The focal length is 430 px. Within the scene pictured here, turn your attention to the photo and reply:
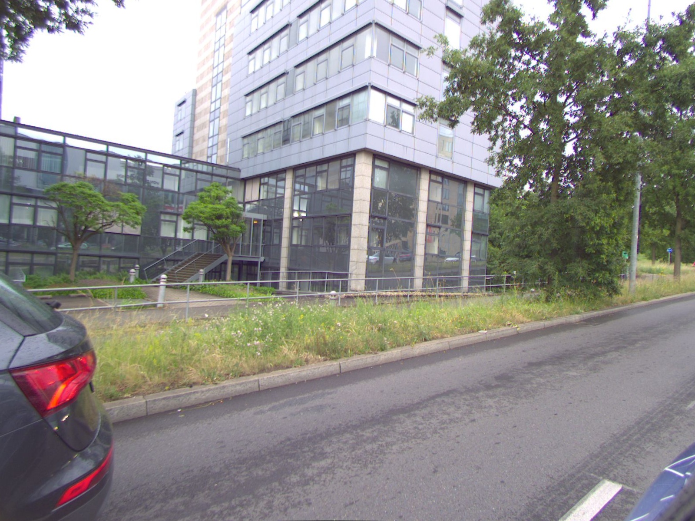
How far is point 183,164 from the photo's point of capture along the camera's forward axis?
3202 centimetres

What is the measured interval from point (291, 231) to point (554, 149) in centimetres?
1999

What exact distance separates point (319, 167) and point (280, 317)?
2118cm

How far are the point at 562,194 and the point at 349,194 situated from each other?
1326cm

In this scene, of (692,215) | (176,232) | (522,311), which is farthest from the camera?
(176,232)

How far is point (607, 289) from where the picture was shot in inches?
569

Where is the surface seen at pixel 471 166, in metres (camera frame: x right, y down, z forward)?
(8.42, -6.19, 29.58)

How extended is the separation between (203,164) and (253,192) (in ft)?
14.1

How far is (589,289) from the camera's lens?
12.2 metres

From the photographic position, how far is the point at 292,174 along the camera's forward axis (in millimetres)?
29788

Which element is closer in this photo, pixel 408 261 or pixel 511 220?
pixel 511 220

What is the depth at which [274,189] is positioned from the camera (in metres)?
34.2

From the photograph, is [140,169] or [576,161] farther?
[140,169]

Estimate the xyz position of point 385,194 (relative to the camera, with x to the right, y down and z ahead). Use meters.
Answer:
(2.23, -3.73, 25.39)

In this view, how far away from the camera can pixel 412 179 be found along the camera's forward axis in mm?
26787

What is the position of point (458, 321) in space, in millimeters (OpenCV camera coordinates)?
(2169, 1147, 8590)

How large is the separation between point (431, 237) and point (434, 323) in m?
21.9

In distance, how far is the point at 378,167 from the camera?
81.9ft

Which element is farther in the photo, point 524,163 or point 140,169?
point 140,169

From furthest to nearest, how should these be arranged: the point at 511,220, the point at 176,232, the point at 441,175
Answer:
the point at 176,232
the point at 441,175
the point at 511,220

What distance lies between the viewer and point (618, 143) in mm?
11744

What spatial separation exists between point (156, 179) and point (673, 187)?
31.5 meters

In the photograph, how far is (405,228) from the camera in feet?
87.7
